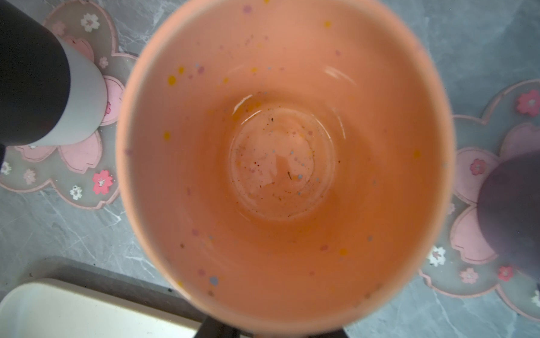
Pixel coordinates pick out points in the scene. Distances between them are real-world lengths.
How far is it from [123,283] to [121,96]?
13.8 cm

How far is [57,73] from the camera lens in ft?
0.392

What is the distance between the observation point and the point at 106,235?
16.3cm

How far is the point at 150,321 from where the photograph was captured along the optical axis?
15.8cm

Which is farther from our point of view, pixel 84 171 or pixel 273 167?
pixel 84 171

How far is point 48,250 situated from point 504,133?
356 mm

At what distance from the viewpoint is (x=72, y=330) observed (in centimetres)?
16.2

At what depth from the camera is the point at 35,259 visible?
167 mm

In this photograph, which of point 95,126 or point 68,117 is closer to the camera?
point 68,117

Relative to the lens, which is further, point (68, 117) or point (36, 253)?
point (36, 253)

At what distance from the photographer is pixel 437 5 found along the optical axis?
146 millimetres

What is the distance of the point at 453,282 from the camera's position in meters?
0.145

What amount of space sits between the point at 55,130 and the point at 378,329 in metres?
0.255

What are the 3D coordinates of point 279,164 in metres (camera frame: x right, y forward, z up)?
(0.006, 0.129, 0.003)

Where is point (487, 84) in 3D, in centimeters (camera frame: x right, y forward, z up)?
(15.5, 14.3, 5.6)

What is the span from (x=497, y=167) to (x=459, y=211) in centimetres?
3.7

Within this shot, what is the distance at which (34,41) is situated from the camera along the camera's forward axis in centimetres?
11.0
